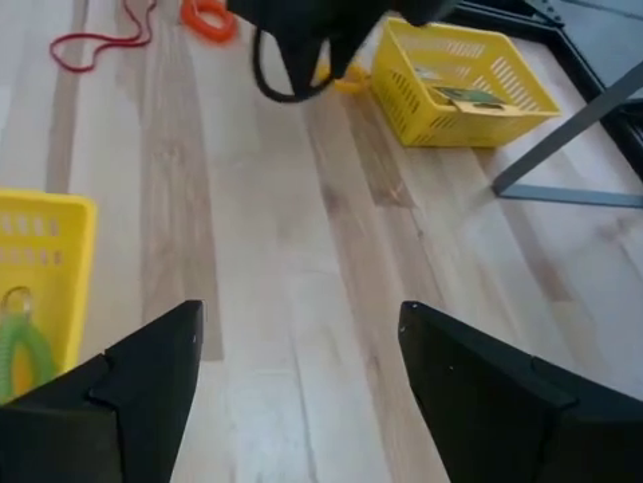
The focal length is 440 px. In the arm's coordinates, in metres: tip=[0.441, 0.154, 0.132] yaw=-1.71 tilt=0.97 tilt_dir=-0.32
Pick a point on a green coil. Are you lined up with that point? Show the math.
Green coil: at (16, 333)
Going straight down, the gripper lands at: (208, 426)
Offset right in the picture ≈ -0.096 m
Offset up in the picture ≈ 0.031 m
Picture right, in the arm's axes = (cos(yaw), sin(yaw)) = (cos(-1.71), sin(-1.71)) = (-0.139, -0.990)
Picture up, in the arm's axes = (-sin(yaw), cos(yaw)) = (0.990, -0.139)
Move = offset right × picture right + offset up × picture up = -0.096 × (-0.139, -0.990) + 0.031 × (0.990, -0.139) = (0.044, 0.091) m
New position = tip + move = (0.441, 0.154) + (0.044, 0.091) = (0.485, 0.245) m
Length of the move = √(0.044² + 0.091²) = 0.101 m
Lined up (within 0.02 m)? 0.101 ≥ 0.02, so no
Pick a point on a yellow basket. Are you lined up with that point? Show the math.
Yellow basket: at (445, 55)
Going straight down, the gripper lands at: (208, 426)
Offset right in the picture ≈ 0.207 m
Offset up in the picture ≈ 0.348 m
Picture right, in the arm's axes = (cos(yaw), sin(yaw)) = (cos(-1.71), sin(-1.71)) = (-0.139, -0.990)
Picture up, in the arm's axes = (-sin(yaw), cos(yaw)) = (0.990, -0.139)
Move = offset right × picture right + offset up × picture up = 0.207 × (-0.139, -0.990) + 0.348 × (0.990, -0.139) = (0.316, -0.253) m
New position = tip + move = (0.441, 0.154) + (0.316, -0.253) = (0.757, -0.099) m
Length of the move = √(0.316² + (-0.253)²) = 0.405 m
Lined up (within 0.02 m)? 0.405 ≥ 0.02, so no
